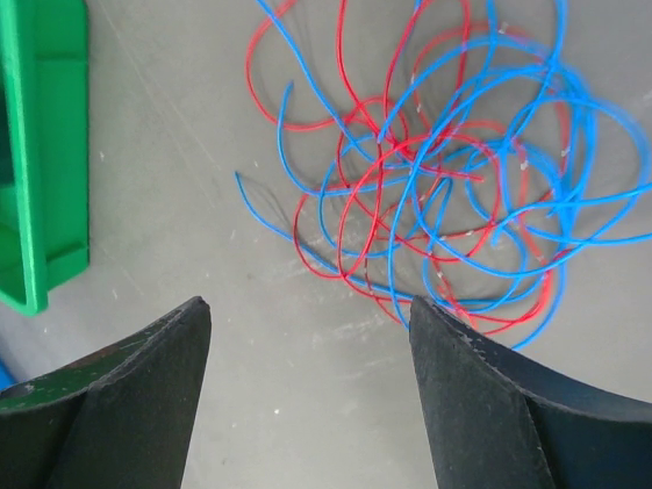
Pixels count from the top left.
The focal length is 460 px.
Taking depth into account, the surface at <643, 146> and the surface at <465, 382> are 17 cm apart.
Taking depth into account, the surface at <531, 373> and the surface at <316, 171> are 20 cm apart.
Taking depth into account, the surface at <554, 174> and the surface at <119, 436> are 21 cm apart.
Subtracting the depth of the surface at <531, 373> from that of the surface at <554, 174> gives 13 cm.
The surface at <465, 382> has a depth from the camera of 9 cm.
In this image, the depth of the surface at <262, 462> is roughly 39 cm.
The distance between the camera and the surface at <643, 146> comes out to 20 cm.
